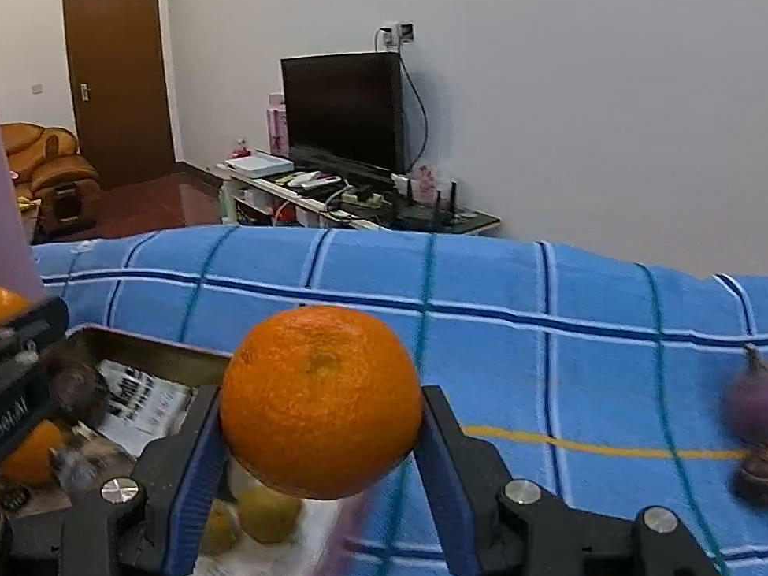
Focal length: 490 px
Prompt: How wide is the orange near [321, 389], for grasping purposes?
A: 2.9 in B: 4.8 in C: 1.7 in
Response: C

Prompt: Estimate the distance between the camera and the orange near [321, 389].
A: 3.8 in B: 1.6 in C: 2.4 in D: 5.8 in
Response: A

